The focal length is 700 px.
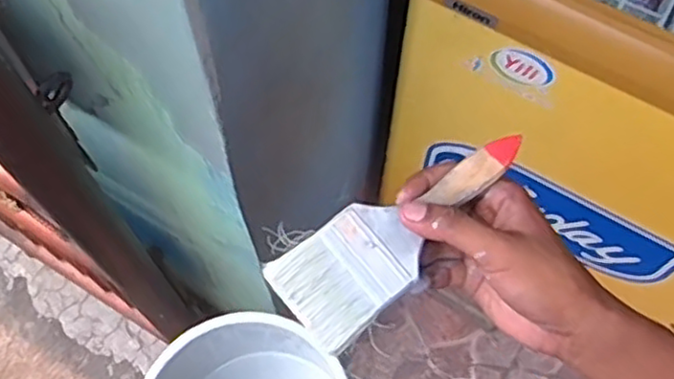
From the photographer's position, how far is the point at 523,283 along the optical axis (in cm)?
39.6

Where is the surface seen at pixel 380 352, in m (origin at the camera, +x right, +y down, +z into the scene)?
(0.088, 0.329, 1.408)

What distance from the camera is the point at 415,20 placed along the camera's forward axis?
859 millimetres

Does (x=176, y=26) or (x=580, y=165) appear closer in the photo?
(x=176, y=26)

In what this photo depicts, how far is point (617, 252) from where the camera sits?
1013mm

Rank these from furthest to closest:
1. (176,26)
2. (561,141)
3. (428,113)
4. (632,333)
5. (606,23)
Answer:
(428,113) > (561,141) > (606,23) > (176,26) > (632,333)

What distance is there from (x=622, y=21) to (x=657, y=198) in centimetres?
26.2

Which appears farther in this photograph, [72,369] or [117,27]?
[72,369]

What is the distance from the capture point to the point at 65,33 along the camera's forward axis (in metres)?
0.668

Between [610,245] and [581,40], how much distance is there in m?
0.381

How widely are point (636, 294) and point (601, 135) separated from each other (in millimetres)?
383

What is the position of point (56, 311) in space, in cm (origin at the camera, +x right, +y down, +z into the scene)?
(-62.0, 27.0, 155.0)

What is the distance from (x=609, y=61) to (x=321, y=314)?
501 mm

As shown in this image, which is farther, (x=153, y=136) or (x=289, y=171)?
(x=289, y=171)

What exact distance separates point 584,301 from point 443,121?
0.610 m

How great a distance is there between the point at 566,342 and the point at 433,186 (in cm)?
12.0

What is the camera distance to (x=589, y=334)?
40.1 centimetres

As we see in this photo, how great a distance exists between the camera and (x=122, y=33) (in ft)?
1.945

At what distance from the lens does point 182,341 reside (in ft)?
1.380

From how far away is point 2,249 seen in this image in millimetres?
1593

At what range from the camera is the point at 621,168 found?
2.832ft

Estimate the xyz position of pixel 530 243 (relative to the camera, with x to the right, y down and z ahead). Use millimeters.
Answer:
(110, 31, 399)

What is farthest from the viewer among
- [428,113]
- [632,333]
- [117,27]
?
[428,113]
